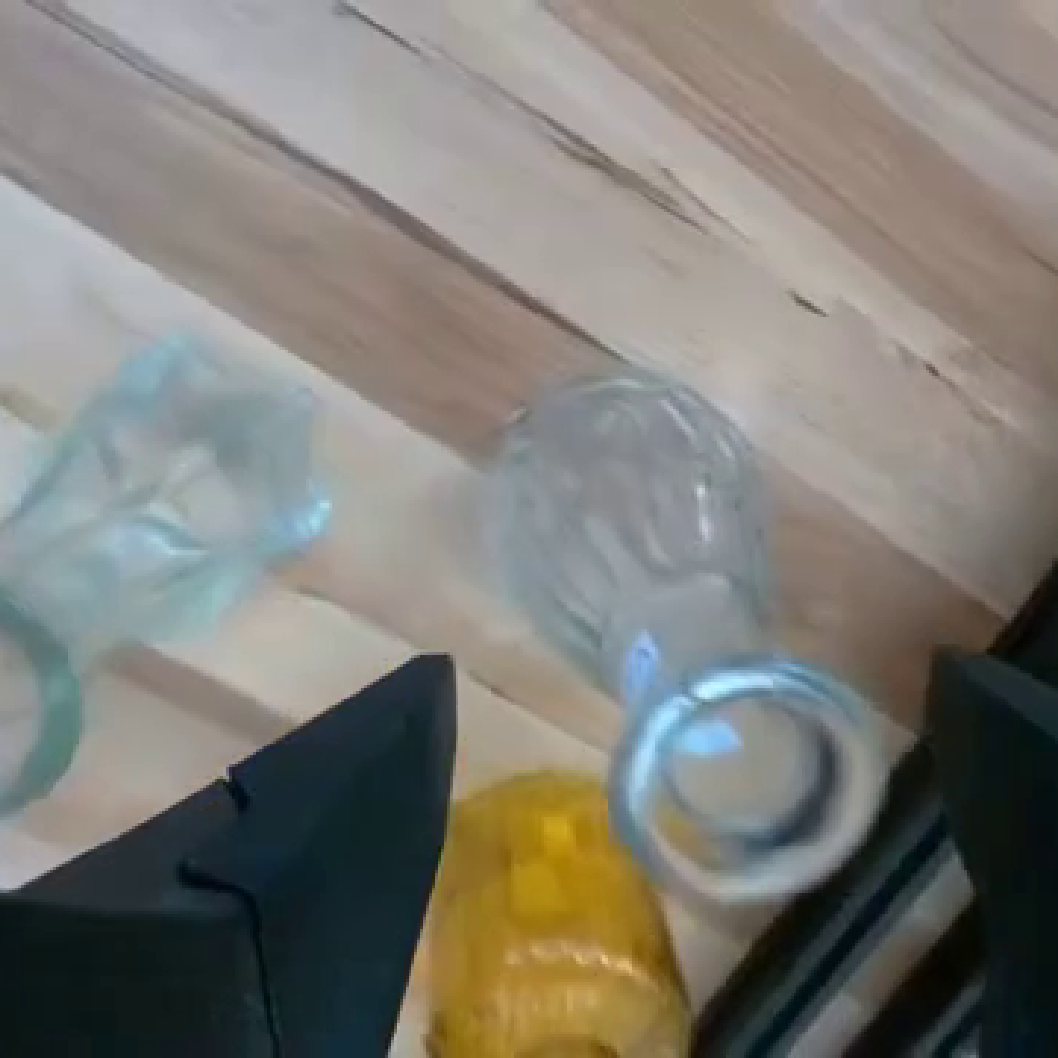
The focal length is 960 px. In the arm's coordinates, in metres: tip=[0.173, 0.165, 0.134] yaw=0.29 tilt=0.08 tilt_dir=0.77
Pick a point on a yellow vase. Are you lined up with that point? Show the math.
Yellow vase: at (556, 980)
Going straight down, the gripper lands at: (608, 421)
Error right in the image ≈ -0.017 m
Error up in the image ≈ -0.108 m
Image right, in the arm's axes = (cos(yaw), sin(yaw)) = (cos(0.29), sin(0.29)) = (0.958, 0.286)
Image up, in the arm's axes = (-sin(yaw), cos(yaw)) = (-0.286, 0.958)
Move = error right · image right + error up · image up = -0.017 · (0.958, 0.286) + (-0.108) · (-0.286, 0.958) = (0.015, -0.108) m
Target = tip + move = (0.173, 0.165) + (0.015, -0.108) = (0.188, 0.057) m
Distance to move = √(0.015² + (-0.108)²) = 0.109 m
Lined up (within 0.02 m)? 0.109 ≥ 0.02, so no
